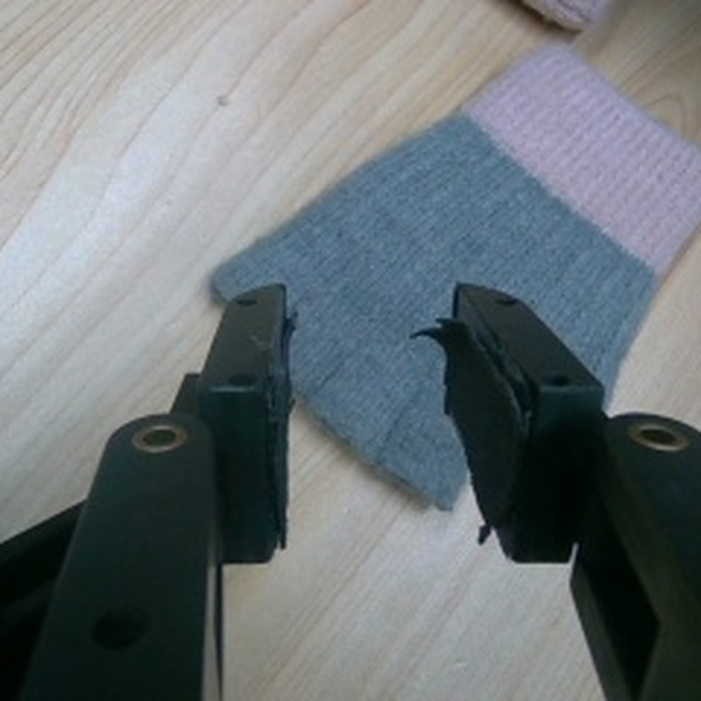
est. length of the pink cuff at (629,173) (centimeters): 8
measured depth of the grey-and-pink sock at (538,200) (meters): 0.21
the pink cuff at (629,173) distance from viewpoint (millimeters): 215
